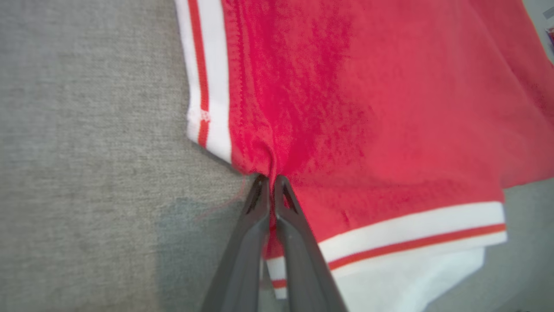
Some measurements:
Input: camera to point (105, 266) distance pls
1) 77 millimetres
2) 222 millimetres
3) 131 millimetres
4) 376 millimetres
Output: 1)
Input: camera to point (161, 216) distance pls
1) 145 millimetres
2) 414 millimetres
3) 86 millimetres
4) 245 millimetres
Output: 3)
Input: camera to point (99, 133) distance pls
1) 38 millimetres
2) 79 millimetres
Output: 2)
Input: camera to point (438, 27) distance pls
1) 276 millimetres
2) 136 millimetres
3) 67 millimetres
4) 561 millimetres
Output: 2)
